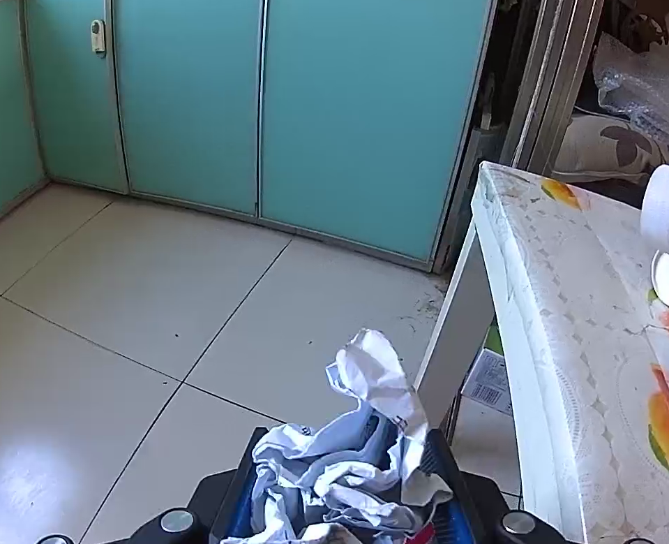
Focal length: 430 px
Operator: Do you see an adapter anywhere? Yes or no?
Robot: no
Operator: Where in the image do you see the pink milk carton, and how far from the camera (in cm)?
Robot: I don't see any pink milk carton in this image.
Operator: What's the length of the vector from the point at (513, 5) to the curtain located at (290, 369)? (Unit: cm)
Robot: I'd need a view that shows the curtain, and this one doesn't.
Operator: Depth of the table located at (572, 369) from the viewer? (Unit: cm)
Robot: 18.2 cm
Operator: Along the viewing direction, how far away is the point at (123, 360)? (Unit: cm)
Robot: 71.1 cm
